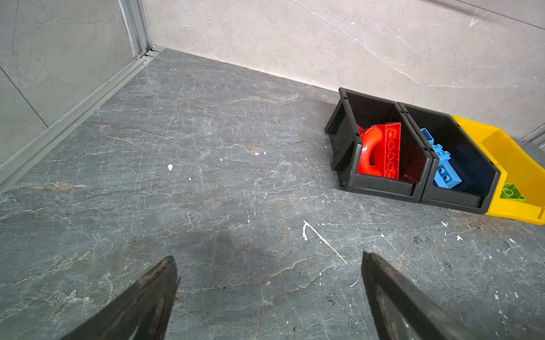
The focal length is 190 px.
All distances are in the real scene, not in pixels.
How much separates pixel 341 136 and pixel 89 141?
38.7 cm

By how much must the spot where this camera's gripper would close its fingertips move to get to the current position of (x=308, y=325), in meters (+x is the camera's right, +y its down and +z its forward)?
(0.038, 0.105, 0.099)

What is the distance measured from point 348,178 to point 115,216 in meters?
0.298

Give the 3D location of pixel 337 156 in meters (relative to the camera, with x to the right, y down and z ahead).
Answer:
(0.108, -0.007, 0.318)

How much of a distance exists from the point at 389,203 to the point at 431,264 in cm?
9.0

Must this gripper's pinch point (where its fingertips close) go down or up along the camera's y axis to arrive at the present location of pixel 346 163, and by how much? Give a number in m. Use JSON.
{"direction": "up", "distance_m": 0.048}

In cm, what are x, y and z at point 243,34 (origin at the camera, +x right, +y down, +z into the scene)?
(-7.1, -29.5, 47.4)

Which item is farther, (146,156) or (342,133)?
(342,133)

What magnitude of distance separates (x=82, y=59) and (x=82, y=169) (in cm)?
25.2

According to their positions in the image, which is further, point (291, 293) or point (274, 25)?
point (274, 25)

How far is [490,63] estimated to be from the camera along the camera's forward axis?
0.480 m

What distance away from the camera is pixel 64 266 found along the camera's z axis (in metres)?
0.183

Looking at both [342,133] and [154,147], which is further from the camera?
[342,133]

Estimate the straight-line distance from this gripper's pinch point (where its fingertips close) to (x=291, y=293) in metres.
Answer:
0.143

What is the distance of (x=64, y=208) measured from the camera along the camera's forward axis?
21.3 cm

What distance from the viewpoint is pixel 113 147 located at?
0.273m

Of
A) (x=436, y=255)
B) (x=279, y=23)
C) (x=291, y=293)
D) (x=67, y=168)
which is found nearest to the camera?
(x=291, y=293)

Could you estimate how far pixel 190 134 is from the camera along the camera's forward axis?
31.8 centimetres

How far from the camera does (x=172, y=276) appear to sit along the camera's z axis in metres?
0.089

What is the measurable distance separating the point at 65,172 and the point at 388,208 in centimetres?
45.5

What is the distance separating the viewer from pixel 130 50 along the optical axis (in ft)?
1.568

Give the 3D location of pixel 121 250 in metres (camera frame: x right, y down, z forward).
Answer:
(-0.158, 0.088, 0.200)

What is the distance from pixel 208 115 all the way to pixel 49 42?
0.261 metres

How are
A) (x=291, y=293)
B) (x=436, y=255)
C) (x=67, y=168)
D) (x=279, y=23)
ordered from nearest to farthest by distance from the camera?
(x=291, y=293)
(x=67, y=168)
(x=436, y=255)
(x=279, y=23)

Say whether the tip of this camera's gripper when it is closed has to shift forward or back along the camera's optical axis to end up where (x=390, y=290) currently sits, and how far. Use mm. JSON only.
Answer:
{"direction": "back", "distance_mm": 18}

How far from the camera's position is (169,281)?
87mm

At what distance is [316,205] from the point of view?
282 mm
